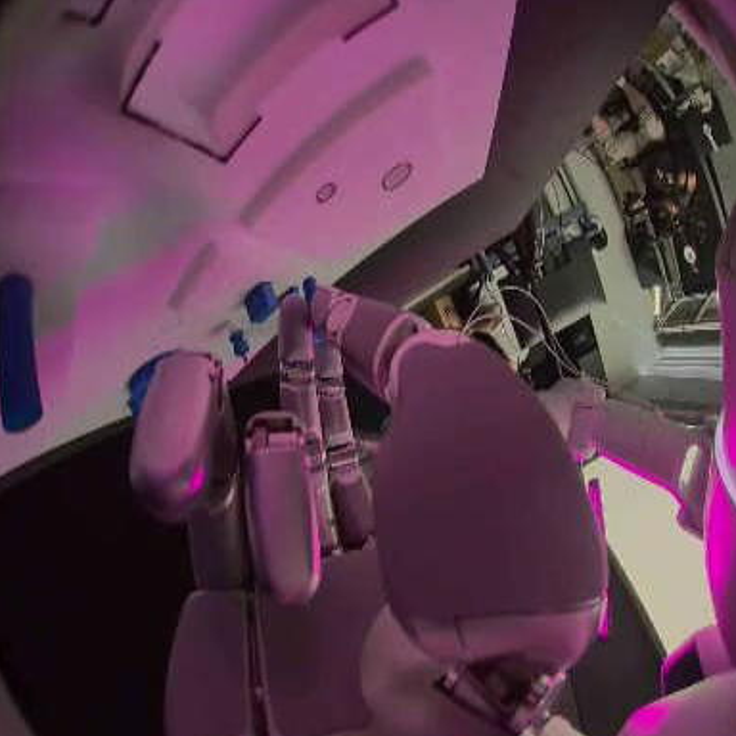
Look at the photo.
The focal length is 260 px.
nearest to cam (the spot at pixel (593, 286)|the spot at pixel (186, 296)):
spot at pixel (186, 296)
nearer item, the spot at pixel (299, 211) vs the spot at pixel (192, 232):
spot at pixel (192, 232)
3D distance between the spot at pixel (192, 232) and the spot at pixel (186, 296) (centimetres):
4.9
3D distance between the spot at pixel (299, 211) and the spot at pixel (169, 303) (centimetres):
9.2
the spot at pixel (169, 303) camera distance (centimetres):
13.4
